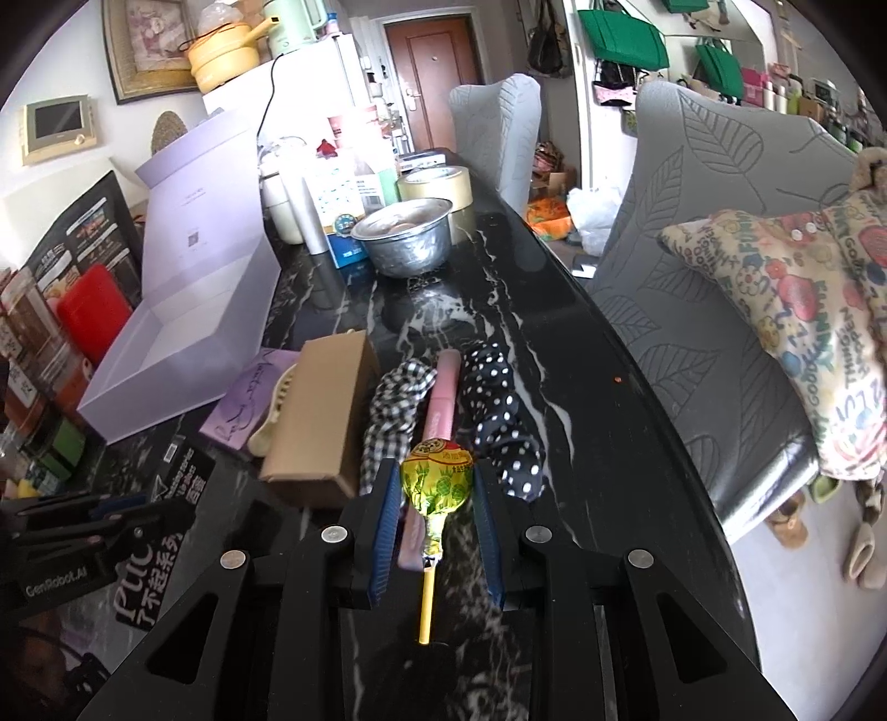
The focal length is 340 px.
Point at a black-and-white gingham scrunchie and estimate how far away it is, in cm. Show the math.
Position in the image: (397, 411)
Edge pixels: (368, 417), (413, 434)
Apparent size = √((413 − 368)² + (434 − 417)²) = 48 px
True size ≈ 2.3 cm
Depth = focal length × true size ÷ apparent size = 340 × 2.3 ÷ 48 = 16.3 cm
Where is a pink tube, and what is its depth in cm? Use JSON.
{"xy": [444, 400], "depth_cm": 18.5}
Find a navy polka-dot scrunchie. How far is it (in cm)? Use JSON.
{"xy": [499, 422], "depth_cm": 16.2}
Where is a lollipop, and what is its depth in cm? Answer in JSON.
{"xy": [438, 483], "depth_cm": 10.5}
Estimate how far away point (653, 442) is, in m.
0.159
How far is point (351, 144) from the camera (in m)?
0.432
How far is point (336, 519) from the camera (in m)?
0.165
